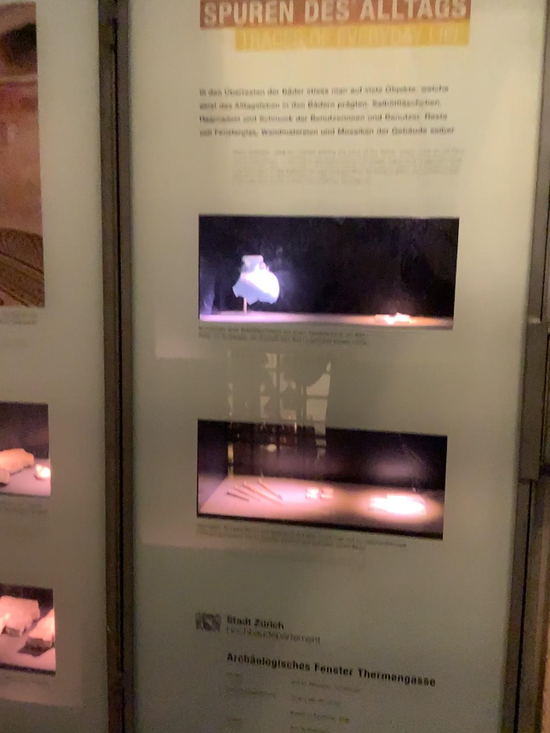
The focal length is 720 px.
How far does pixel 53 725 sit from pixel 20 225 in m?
0.81

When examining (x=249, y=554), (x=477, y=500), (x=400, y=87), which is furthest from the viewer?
(x=249, y=554)

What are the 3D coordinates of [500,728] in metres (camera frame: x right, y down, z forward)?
(0.33, 0.52, 1.06)

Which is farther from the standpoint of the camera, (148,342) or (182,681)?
(182,681)

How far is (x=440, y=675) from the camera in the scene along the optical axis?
1.07m

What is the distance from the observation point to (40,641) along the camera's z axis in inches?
48.1

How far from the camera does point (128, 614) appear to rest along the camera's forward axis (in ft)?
3.72

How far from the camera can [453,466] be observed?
40.0 inches

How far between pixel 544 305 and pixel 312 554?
0.49 m

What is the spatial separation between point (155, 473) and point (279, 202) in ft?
1.47

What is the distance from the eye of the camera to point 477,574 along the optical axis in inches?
40.6

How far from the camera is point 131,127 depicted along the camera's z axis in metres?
1.01

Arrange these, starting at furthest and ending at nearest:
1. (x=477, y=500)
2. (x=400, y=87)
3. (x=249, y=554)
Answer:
(x=249, y=554)
(x=477, y=500)
(x=400, y=87)

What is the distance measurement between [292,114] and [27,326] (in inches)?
20.3

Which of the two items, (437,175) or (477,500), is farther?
(477,500)

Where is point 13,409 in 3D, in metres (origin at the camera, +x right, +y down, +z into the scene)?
(-0.49, 0.08, 1.34)

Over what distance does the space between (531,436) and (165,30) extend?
75 cm

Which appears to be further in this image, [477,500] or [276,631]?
[276,631]

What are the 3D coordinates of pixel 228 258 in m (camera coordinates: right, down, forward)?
(-0.08, -0.18, 1.20)

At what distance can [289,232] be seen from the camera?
1002 millimetres

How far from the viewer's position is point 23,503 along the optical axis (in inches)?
45.5

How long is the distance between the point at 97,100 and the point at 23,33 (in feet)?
0.50

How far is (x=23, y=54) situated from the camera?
40.7 inches
